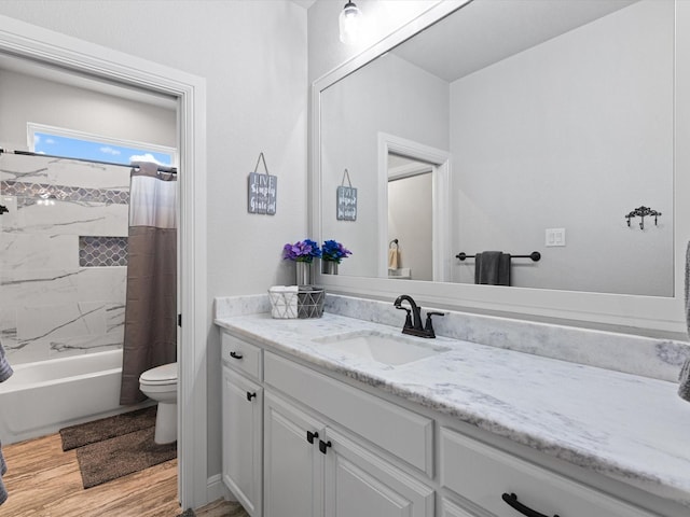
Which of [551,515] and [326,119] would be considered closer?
[551,515]

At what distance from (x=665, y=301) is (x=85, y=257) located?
3.66 meters

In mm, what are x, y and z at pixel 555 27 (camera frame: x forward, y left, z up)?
(1170, -668, 733)

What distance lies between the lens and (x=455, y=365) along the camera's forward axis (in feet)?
3.44

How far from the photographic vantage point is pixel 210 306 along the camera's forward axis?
184 centimetres

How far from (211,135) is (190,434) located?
147 cm

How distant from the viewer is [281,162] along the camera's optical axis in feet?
6.88

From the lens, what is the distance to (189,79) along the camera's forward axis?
177cm

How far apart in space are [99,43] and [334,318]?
5.21 feet

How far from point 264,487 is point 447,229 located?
126 cm

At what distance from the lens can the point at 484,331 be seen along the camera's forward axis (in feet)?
4.28

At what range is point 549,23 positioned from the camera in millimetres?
1187

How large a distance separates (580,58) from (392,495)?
1344mm

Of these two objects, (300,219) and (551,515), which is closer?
(551,515)

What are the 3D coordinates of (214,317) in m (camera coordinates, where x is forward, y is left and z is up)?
(1.84, 0.65, -0.29)

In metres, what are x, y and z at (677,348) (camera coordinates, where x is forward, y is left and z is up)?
(0.91, -0.82, -0.22)

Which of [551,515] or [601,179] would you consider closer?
[551,515]

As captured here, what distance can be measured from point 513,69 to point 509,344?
3.13 ft

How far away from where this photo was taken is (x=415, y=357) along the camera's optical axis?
139cm

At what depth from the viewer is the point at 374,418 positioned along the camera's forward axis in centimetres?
96

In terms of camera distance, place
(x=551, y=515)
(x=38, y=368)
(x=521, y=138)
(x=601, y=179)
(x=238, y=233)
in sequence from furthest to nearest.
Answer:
(x=38, y=368)
(x=238, y=233)
(x=521, y=138)
(x=601, y=179)
(x=551, y=515)

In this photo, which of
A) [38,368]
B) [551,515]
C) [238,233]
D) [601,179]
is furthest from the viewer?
[38,368]

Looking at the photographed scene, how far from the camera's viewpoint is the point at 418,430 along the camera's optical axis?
850 mm
